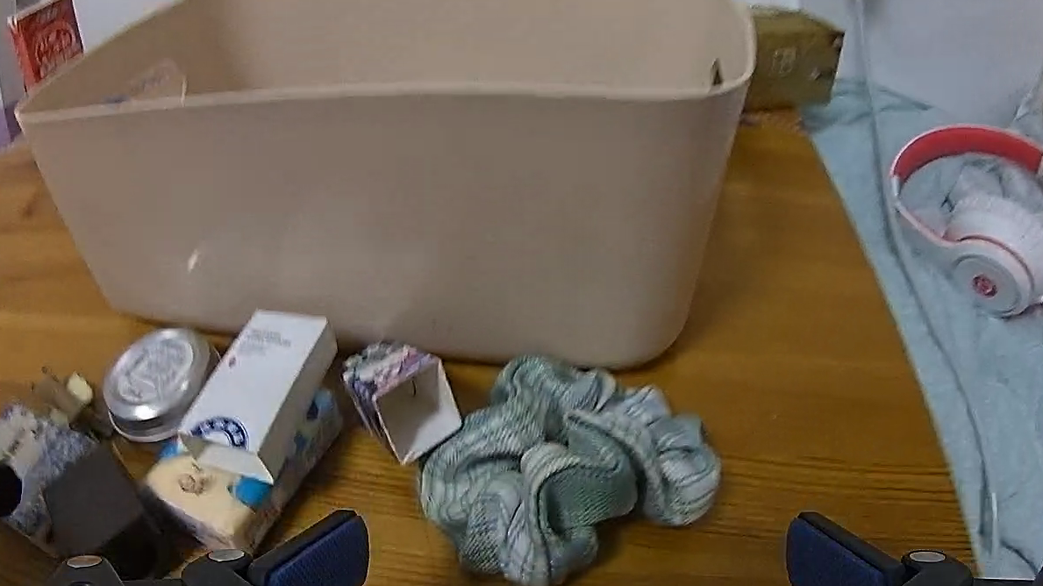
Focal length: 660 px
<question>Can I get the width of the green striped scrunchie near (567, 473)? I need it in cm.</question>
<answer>8.4 cm.</answer>
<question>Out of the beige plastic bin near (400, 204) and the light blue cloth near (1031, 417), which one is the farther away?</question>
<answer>The light blue cloth.</answer>
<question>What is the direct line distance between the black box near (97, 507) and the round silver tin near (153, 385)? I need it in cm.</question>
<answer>6.3 cm.</answer>
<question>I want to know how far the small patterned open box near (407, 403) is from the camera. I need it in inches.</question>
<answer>8.0 in.</answer>
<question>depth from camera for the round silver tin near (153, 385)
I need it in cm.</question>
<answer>21.1 cm.</answer>
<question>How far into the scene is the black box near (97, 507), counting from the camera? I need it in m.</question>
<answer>0.161 m.</answer>
